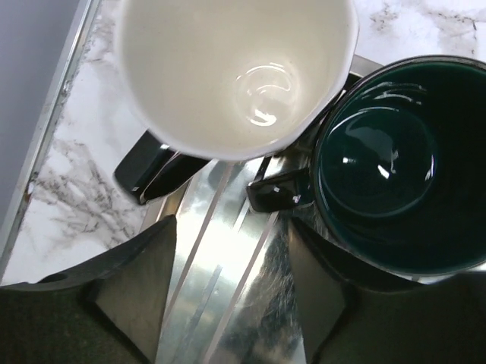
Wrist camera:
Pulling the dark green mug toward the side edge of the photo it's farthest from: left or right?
left
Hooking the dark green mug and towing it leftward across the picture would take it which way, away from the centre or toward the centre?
toward the centre
